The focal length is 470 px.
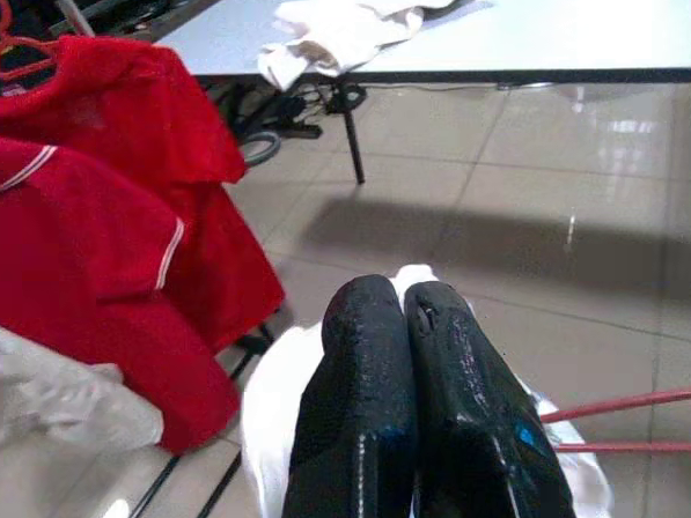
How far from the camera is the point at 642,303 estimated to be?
999mm

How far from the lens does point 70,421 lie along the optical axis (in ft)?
1.98

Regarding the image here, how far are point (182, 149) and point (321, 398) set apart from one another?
2.222 ft

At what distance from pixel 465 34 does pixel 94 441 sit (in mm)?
730

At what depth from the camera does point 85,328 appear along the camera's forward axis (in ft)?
2.07

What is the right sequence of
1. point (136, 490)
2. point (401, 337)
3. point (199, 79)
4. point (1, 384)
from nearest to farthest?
point (401, 337), point (1, 384), point (199, 79), point (136, 490)

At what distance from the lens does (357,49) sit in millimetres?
588

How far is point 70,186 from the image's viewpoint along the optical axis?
0.54 meters

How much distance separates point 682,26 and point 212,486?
1046 mm

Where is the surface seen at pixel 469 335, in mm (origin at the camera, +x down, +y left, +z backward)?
(12, -19, -70)

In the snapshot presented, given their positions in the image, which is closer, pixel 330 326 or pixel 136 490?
pixel 330 326

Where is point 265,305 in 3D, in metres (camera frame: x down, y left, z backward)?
(0.093, 0.157, -0.932)

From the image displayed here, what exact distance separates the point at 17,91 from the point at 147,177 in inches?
6.96

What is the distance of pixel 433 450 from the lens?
0.198 feet

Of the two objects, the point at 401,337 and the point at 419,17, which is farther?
the point at 419,17

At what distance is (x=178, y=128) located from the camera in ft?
2.17

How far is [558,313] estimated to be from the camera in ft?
3.38

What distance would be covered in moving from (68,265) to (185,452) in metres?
0.59

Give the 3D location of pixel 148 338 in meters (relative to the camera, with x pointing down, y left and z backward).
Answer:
(0.115, 0.282, -0.680)

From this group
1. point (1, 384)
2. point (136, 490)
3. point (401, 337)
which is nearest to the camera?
point (401, 337)

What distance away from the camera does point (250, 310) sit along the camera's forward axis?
908 mm

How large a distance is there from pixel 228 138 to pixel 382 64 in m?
0.26

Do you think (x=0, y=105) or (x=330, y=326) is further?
(x=0, y=105)
